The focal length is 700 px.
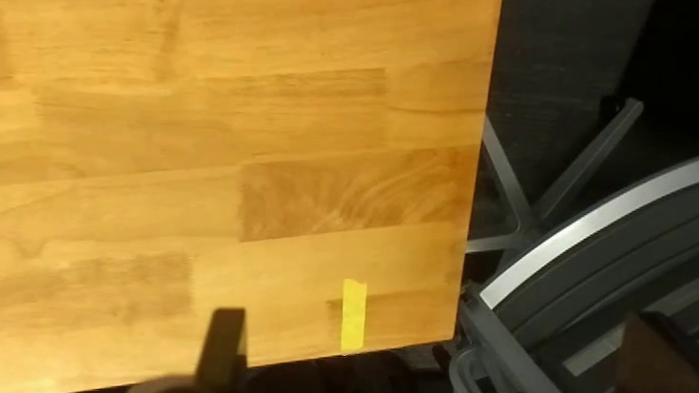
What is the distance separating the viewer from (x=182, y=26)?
21.17 inches

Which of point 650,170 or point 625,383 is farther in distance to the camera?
point 650,170

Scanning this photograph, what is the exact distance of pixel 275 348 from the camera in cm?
69.3

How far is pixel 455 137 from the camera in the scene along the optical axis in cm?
64.8

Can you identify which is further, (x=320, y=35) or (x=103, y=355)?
(x=103, y=355)

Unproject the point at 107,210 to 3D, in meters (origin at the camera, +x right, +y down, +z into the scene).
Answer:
(-0.206, 0.012, 0.582)

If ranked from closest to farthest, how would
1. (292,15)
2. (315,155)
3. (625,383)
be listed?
(625,383) → (292,15) → (315,155)

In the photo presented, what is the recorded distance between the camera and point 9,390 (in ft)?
2.062

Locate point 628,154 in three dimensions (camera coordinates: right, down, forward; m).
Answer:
(0.579, -0.084, 1.516)

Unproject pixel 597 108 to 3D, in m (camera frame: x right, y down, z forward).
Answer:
(0.537, -0.189, 1.583)

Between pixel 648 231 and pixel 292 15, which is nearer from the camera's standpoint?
pixel 292 15

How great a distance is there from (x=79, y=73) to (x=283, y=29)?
0.162 metres

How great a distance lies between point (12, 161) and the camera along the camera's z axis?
542mm

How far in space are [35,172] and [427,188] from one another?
1.130ft

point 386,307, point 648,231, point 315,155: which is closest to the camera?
point 315,155

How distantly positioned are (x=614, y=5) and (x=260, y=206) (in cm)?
113.3

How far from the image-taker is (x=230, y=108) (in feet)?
1.890

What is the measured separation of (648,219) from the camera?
1.016 meters

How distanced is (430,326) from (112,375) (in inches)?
12.91

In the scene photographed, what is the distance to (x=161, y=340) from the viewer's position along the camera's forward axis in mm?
652

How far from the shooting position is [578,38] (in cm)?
149.9

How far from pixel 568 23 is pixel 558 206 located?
0.370 meters

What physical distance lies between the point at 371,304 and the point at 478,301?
1.180 ft
